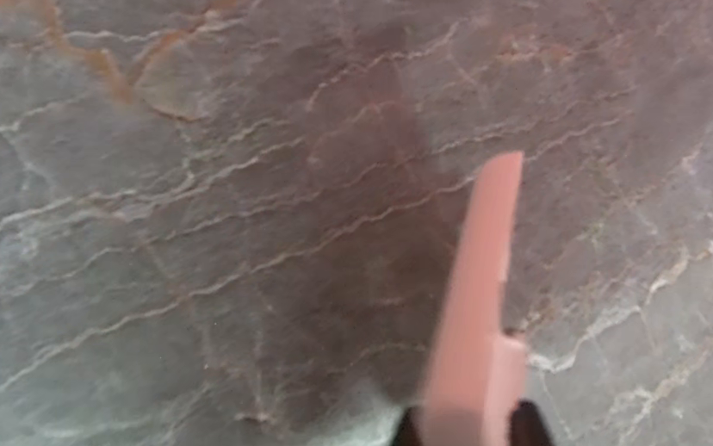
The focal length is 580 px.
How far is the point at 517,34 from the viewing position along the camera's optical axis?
0.120 meters

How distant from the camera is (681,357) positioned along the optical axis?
14.0cm

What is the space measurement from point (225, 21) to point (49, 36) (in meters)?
0.028

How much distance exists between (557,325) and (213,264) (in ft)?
0.244

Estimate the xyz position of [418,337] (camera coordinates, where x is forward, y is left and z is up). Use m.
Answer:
(0.126, -0.014, -0.021)

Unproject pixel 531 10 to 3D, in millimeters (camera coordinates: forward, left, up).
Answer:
(120, -39, 44)

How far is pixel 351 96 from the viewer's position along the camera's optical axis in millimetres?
116

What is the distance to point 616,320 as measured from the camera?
0.135m

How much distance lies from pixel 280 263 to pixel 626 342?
0.082 meters

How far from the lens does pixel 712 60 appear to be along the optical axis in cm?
13.0

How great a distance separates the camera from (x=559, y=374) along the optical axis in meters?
0.133

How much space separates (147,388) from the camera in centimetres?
11.9

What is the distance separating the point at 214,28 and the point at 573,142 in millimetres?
79

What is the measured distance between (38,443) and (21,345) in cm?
1.6

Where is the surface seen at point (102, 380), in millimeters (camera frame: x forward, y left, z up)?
(118, 42, -24)

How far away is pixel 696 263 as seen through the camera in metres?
0.137

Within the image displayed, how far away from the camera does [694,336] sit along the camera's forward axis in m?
0.140

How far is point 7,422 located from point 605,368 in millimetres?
117
